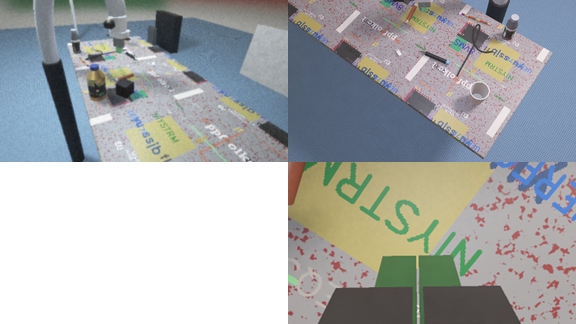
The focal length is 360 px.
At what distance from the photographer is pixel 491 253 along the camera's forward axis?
0.774 feet

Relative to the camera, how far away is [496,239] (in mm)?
233

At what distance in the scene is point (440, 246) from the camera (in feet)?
0.76

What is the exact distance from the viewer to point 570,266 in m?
0.24

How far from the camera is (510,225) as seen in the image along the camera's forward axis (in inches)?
9.06

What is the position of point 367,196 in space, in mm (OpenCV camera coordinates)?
(-40, -28, 218)

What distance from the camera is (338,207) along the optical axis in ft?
0.72

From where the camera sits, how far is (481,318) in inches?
3.41

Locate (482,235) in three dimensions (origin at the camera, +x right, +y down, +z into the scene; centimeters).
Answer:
(3.2, -0.5, 23.1)

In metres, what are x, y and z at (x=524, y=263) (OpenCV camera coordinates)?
(0.061, 0.014, 0.240)

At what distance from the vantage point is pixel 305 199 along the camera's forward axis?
0.22m

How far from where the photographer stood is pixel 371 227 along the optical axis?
0.22 meters
